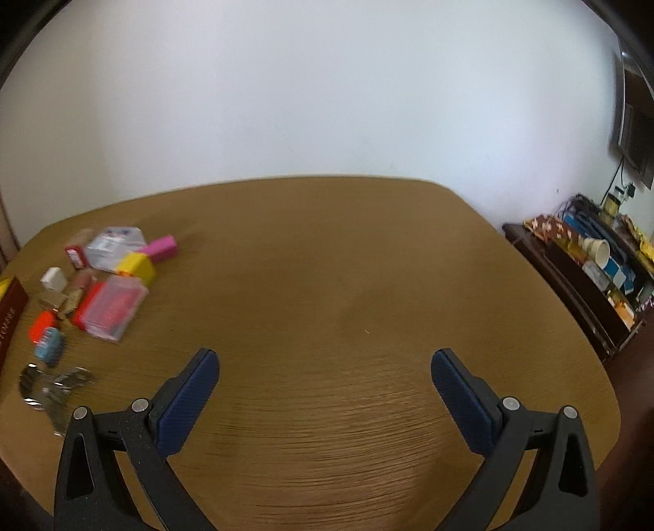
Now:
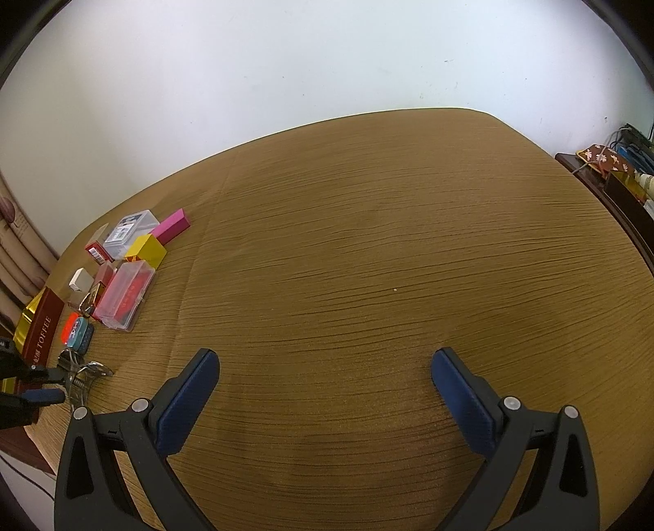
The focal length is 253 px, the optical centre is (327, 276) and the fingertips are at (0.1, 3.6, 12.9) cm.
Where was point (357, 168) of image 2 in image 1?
[338, 219]
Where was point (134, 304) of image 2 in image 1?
[124, 318]
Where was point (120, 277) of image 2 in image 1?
[108, 288]
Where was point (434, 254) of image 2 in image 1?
[408, 294]
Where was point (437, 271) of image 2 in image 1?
[412, 308]
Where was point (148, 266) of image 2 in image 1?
[140, 284]
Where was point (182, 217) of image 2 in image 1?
[173, 244]
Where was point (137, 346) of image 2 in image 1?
[127, 359]
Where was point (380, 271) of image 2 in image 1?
[364, 305]
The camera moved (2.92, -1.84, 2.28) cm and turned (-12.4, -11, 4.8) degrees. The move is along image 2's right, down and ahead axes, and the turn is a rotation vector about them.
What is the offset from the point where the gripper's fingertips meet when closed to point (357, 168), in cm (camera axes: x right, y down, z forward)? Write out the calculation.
In image 1: (338, 219)
Lens distortion: small
Corrected for the turn = (338, 219) rotated by (12.4, 11, -4.8) degrees = (383, 152)
Disparity in x = 383 − 357 = 26 px
Pixels from centre = 383 − 327 = 56 px
Depth = (focal length × move right − pixels from centre × move ahead) ÷ disparity = (253 × 2.92 − 56 × 2.28) ÷ 26 = (738.76 − 127.68) ÷ 26 = 611.08 ÷ 26 = 23.5 cm
Right of the camera ≈ 3.0 cm
Down from the camera ≈ -10.8 cm
From the fingertips = (right, down, depth) − fingertips = (3.0, -10.8, 23.5) − (0.1, 3.6, 12.9) = (2.9, -14.4, 10.6) cm
Would the fingertips close on that exact spot? no
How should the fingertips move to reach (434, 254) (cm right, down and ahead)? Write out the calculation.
In image 1: (408, 294)
Lens distortion: too large to triangulate
Estimated depth ≈ 15.4 cm
Right of the camera ≈ 7.0 cm
Down from the camera ≈ -1.5 cm
From the fingertips = (right, down, depth) − fingertips = (7.0, -1.5, 15.4) − (0.1, 3.6, 12.9) = (6.9, -5.1, 2.5) cm
Would the fingertips close on that exact spot? no
